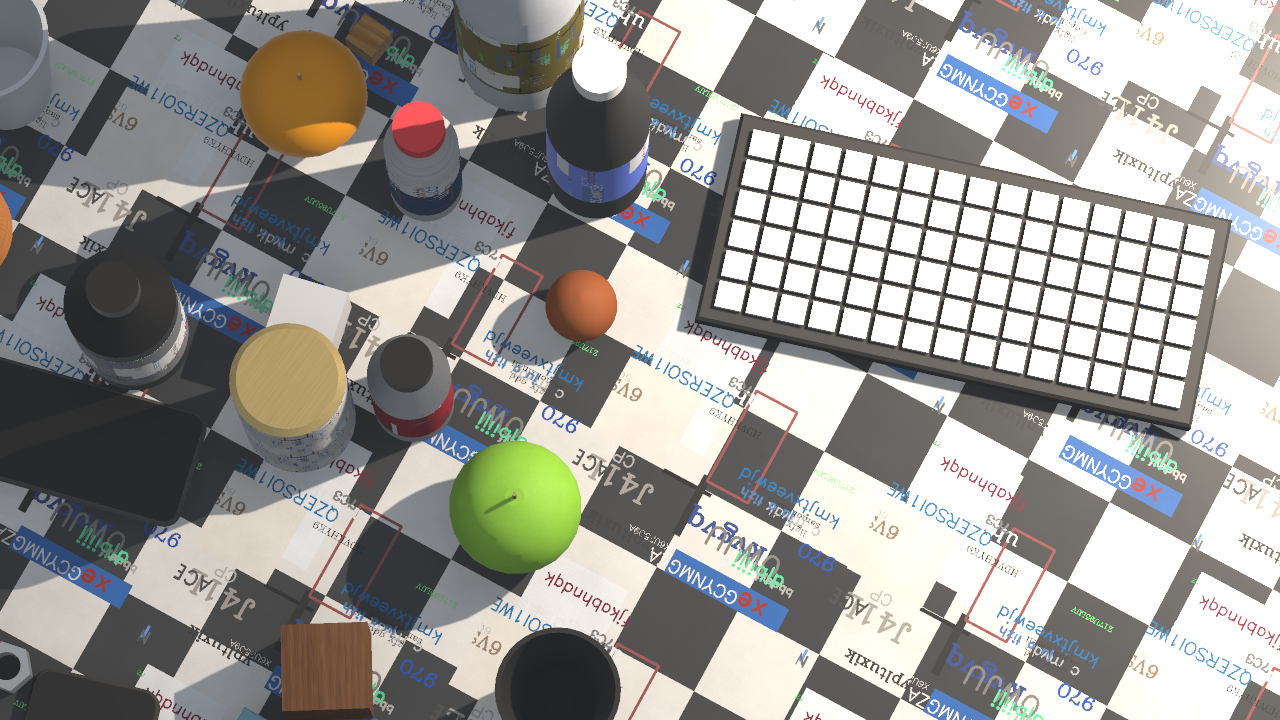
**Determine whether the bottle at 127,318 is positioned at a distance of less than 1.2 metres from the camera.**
Nope.

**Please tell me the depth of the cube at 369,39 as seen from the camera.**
2.53 metres.

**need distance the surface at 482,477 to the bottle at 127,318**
0.22 metres.

